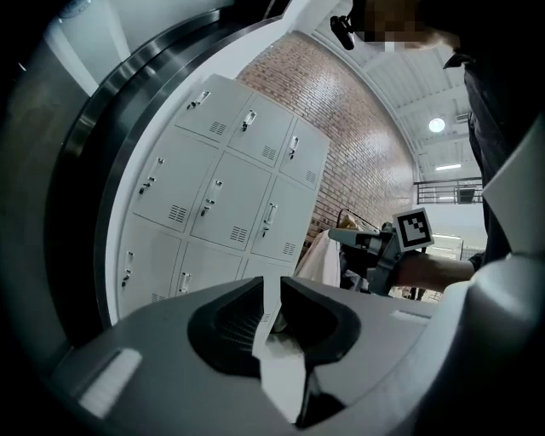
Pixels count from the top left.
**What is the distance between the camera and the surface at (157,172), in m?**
0.437

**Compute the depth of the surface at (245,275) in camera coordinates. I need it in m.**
0.608

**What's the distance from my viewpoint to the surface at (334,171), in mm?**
1402

